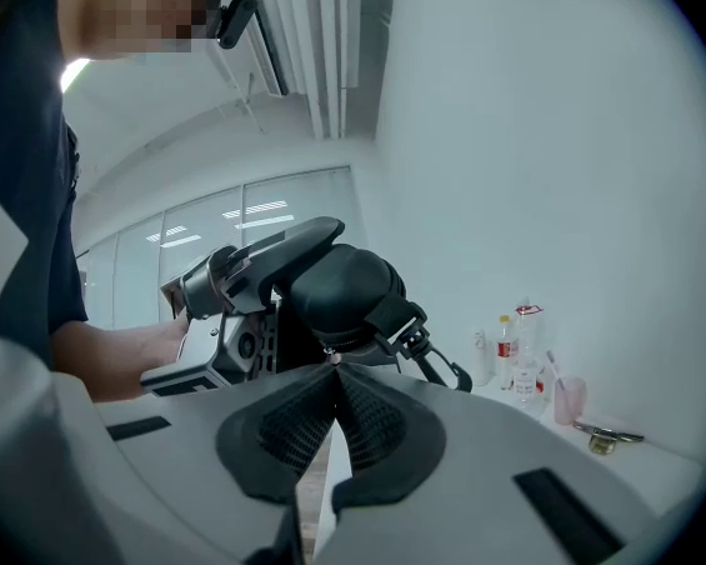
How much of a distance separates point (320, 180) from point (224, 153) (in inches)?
50.58

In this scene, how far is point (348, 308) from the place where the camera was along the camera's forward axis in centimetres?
11.5

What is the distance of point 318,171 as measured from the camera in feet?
5.476

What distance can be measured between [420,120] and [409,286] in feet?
3.668

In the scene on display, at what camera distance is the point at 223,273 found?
0.452ft

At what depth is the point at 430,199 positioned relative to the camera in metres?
0.918

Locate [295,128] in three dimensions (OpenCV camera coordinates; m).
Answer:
(-0.624, -1.743, 1.690)

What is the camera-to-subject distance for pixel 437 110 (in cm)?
61.6

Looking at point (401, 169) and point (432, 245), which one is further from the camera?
point (401, 169)

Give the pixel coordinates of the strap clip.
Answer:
[420,329]

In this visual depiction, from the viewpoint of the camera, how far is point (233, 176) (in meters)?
1.612

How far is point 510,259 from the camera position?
493 mm

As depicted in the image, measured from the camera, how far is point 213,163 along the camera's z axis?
1.611m

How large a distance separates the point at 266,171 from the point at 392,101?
1.345 meters

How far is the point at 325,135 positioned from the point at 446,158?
156.5 cm

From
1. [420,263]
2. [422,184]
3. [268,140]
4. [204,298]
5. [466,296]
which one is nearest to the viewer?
[204,298]

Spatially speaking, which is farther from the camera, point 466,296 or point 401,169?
point 401,169

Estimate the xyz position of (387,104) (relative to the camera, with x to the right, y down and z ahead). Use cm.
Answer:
(29.6, -135.0, 109.8)
